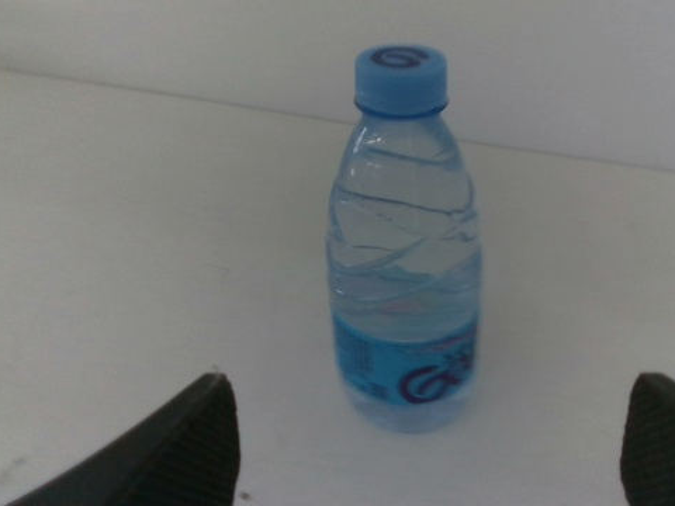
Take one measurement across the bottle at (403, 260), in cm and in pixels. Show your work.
Actual size: about 16.1 cm
Endpoints: (403, 47), (403, 430)
Size in the image = 430 - 47 = 383 px
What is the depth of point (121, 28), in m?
0.58
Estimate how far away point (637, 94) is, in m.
0.46
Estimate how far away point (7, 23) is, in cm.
61.9
